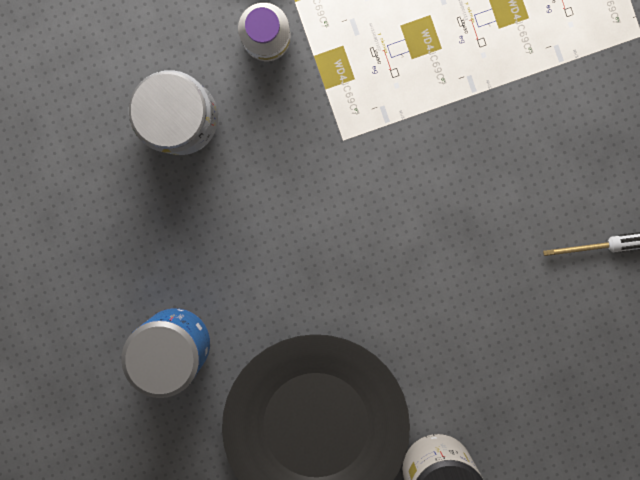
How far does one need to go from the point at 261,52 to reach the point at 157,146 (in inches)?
5.05

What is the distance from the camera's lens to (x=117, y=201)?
3.896ft

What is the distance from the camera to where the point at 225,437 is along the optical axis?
1.179m

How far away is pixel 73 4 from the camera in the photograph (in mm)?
1180

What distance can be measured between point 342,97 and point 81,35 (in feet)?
0.825

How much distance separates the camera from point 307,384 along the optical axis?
3.907 ft

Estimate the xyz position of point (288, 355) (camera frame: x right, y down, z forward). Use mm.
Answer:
(-30, 108, 1180)

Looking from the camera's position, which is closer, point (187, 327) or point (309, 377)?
point (187, 327)

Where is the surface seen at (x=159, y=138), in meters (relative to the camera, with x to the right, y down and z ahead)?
(-0.137, -0.087, 1.077)

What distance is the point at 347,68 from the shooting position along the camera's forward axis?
1182mm

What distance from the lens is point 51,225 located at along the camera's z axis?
118.9cm

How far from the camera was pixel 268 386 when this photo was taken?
1.187 metres

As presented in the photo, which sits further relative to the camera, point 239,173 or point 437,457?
point 239,173

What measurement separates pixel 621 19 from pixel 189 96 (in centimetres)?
41.6

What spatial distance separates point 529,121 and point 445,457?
32.7 cm

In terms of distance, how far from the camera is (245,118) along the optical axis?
1.184m
